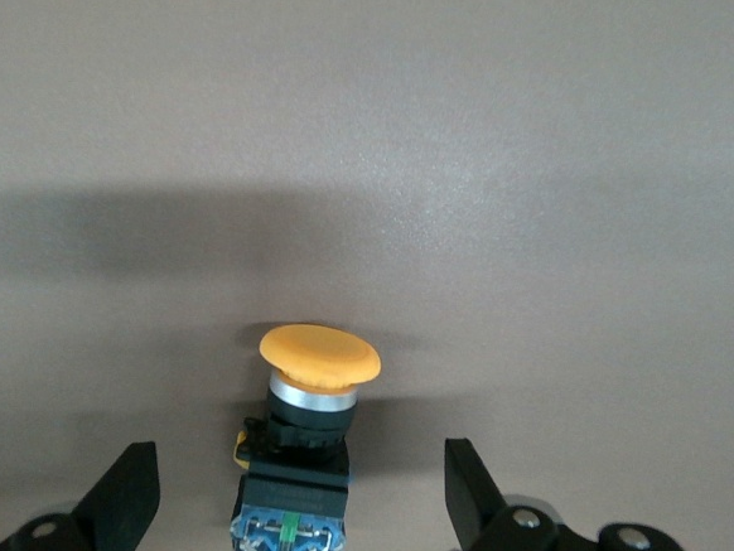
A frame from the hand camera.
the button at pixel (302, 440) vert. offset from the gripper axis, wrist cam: up by 0.7 cm
